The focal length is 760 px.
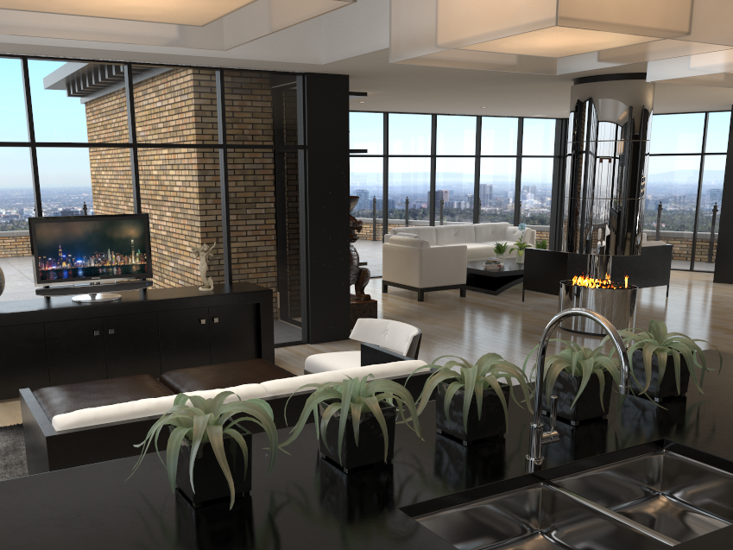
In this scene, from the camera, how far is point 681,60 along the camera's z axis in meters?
2.24

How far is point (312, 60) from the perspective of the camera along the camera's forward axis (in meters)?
7.11

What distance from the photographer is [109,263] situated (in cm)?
650

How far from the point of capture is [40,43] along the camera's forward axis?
233 inches

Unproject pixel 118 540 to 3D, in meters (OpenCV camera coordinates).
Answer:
(-0.50, 0.54, 1.49)

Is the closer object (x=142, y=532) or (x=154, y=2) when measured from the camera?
(x=154, y=2)

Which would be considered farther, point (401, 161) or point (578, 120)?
point (401, 161)

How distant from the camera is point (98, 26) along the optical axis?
4.99ft

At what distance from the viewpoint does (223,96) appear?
7.32 metres

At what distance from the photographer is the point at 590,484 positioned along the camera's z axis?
6.45ft

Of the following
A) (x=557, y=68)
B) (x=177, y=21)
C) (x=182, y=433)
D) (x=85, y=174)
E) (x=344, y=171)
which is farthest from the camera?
(x=344, y=171)

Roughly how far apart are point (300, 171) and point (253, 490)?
636 cm

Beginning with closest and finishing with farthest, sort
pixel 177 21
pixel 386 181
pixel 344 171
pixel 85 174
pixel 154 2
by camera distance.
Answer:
pixel 154 2 < pixel 177 21 < pixel 85 174 < pixel 344 171 < pixel 386 181

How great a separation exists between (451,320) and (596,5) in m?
7.98

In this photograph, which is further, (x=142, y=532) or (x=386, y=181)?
(x=386, y=181)

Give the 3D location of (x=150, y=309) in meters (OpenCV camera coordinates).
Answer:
(-1.83, 0.29, 6.42)

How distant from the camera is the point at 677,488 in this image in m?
2.07

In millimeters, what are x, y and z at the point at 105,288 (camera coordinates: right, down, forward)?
(-2239, 119, 6503)

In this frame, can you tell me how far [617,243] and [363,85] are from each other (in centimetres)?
331

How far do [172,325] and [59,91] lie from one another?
2200 mm

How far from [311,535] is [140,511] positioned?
1.31 feet

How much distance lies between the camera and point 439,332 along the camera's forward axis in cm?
864

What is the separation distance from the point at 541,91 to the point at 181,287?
5.35m
